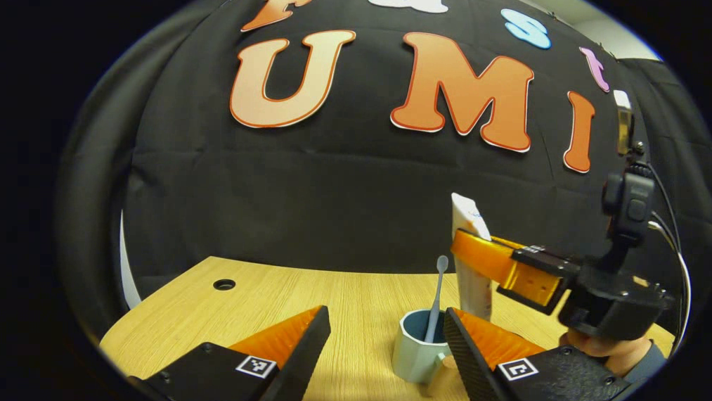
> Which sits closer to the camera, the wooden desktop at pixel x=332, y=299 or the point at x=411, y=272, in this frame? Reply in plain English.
Depth-wise, of the wooden desktop at pixel x=332, y=299 and the point at x=411, y=272, the nearer is the wooden desktop at pixel x=332, y=299.
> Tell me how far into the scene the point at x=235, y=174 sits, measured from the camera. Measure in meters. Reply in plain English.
In camera coordinates, the point at x=235, y=174 has a depth of 0.503 m.
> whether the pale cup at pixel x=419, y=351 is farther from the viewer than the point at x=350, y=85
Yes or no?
no
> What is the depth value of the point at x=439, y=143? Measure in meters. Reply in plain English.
The range from the camera to the point at x=439, y=143 is 0.471 m.
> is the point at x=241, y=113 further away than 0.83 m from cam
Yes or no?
no
